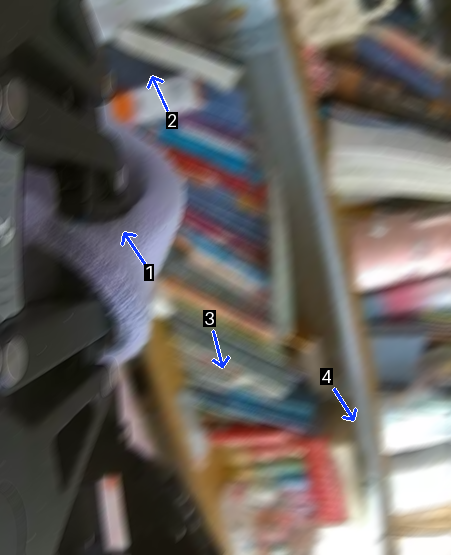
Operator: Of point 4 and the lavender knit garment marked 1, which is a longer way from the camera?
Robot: point 4
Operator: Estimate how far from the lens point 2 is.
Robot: 22.2 in
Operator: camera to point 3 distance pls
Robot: 26.3 in
